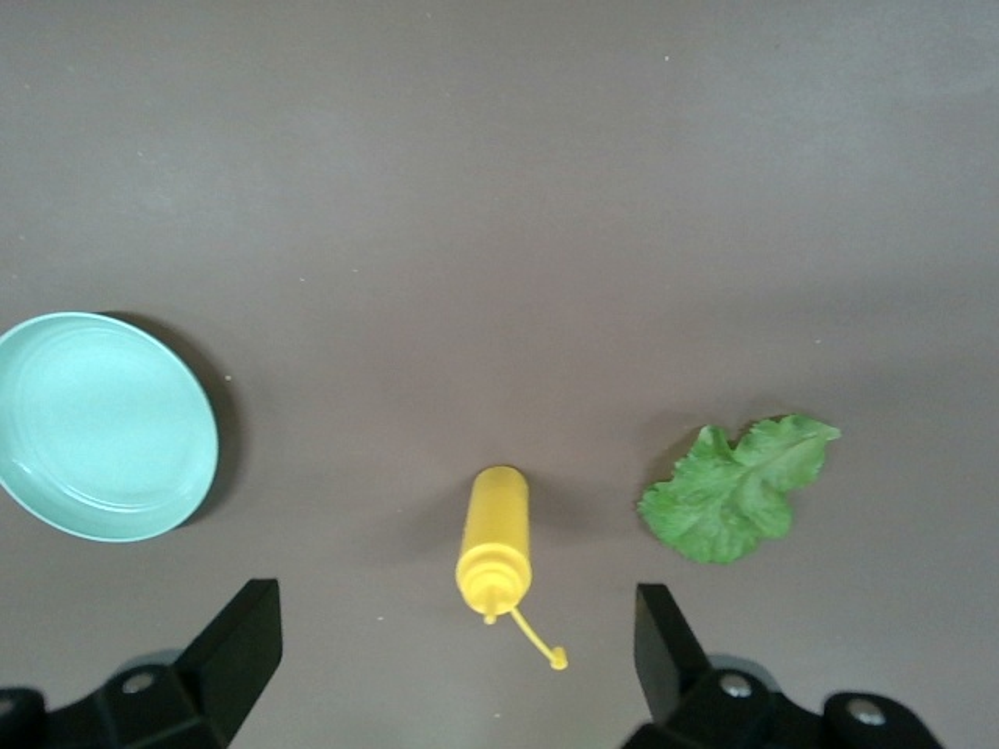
How far forward must the end effector still travel before its fingertips come level with the yellow bottle? [cm] Round it. Don't use digits.
twenty centimetres
Tell me how much farther the gripper must advance to line up with the leaf. [cm] Round it. Don't use digits.
thirty-three centimetres
State whether the leaf appears left or right of the gripper.
right
Check whether the end effector's approach axis comes within 4 centimetres of the yellow bottle.
no
